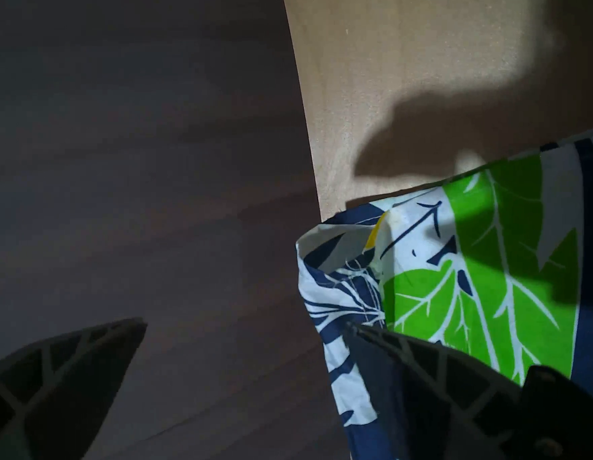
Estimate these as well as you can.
**Question:** Give me the depth of the hem at pixel column 343, row 274.
[A] 52.5 centimetres
[B] 19.0 centimetres
[C] 31.6 centimetres
**Answer:** [B] 19.0 centimetres

**Question:** Estimate how far the point at column 478, row 202 lies from the hem at pixel column 343, row 274 in the physical scene.
[A] 2.3 centimetres
[B] 4.2 centimetres
[C] 7.7 centimetres
[D] 14.0 centimetres
**Answer:** [C] 7.7 centimetres

**Question:** what's the real distance the point at column 374, row 143 to the point at column 291, row 413
[A] 96.1 centimetres
[B] 204.2 centimetres
**Answer:** [A] 96.1 centimetres

**Question:** At what distance from the camera does the point at column 208, row 133 appear?
[A] 291.1 centimetres
[B] 35.8 centimetres
[C] 72.0 centimetres
[D] 144.8 centimetres
**Answer:** [C] 72.0 centimetres

**Question:** Please estimate how far the point at column 195, row 145 lies from the point at column 208, row 133.
[A] 8.6 centimetres
[B] 1.1 centimetres
[C] 4.3 centimetres
[D] 2.1 centimetres
**Answer:** [C] 4.3 centimetres

**Question:** What's the camera's distance to the point at column 478, row 202?
[A] 15.2 centimetres
[B] 25.7 centimetres
**Answer:** [A] 15.2 centimetres

**Question:** For this image, is the camera closer to the point at column 195, row 145 or not, when compared with the point at column 359, row 5?
[A] No
[B] Yes
**Answer:** [A] No

**Question:** Along the viewing direction, how far away is the point at column 374, row 143?
[A] 6.6 centimetres
[B] 19.4 centimetres
[C] 11.4 centimetres
**Answer:** [B] 19.4 centimetres

